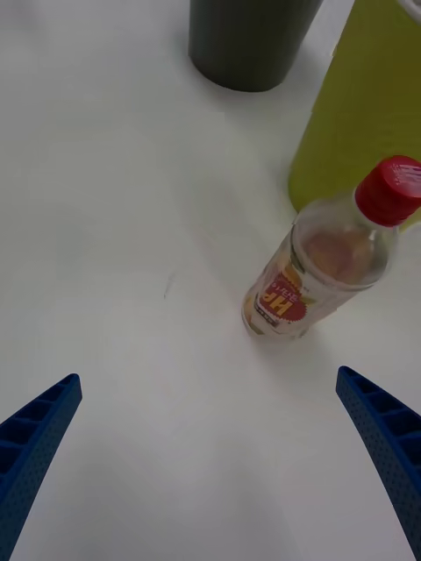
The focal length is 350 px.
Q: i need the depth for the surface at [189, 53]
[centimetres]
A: 50.1 centimetres
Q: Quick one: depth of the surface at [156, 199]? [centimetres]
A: 38.4 centimetres
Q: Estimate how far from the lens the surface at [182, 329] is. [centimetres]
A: 32.6 centimetres
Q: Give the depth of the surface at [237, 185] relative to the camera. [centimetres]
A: 41.7 centimetres
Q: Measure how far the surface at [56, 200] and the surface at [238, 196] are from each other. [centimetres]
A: 20.1 centimetres
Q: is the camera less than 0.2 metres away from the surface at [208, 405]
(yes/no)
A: no
